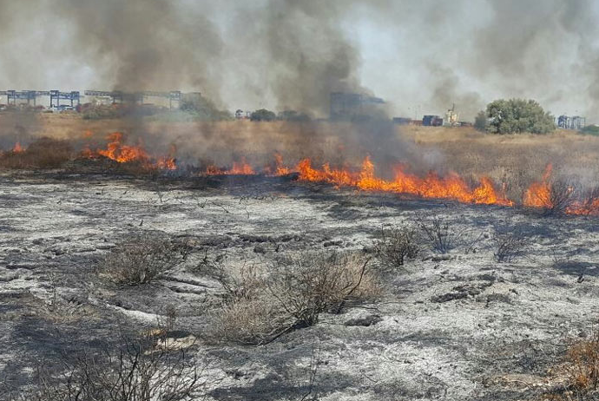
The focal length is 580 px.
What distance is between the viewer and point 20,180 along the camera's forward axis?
2132 cm

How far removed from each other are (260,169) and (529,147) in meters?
16.6

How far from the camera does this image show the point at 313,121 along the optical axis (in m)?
25.2

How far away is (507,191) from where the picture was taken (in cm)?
1678

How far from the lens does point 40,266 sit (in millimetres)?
9552

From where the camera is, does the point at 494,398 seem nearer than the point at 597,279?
Yes

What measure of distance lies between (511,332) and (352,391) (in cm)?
235

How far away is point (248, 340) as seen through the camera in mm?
6626

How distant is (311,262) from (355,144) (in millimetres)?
15690

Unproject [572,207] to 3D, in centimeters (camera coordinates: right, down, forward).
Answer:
(691, 19, 1423)

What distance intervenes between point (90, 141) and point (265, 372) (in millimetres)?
29377

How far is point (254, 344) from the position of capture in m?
6.61

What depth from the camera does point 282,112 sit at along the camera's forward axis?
26.1 meters

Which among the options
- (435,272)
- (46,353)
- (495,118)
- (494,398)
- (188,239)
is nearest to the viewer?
(494,398)

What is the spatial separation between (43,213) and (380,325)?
10.6m

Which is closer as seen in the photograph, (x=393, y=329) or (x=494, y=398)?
(x=494, y=398)

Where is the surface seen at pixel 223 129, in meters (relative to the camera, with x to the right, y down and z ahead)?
(-4.50, -4.23, 34.80)

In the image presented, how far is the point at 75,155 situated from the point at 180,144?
6415mm

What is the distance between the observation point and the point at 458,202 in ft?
51.4

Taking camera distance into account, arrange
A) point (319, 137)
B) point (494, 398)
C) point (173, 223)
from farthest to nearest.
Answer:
1. point (319, 137)
2. point (173, 223)
3. point (494, 398)

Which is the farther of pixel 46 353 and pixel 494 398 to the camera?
pixel 46 353

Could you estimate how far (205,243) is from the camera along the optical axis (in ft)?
37.9

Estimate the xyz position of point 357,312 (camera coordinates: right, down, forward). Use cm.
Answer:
(74, 142, 740)
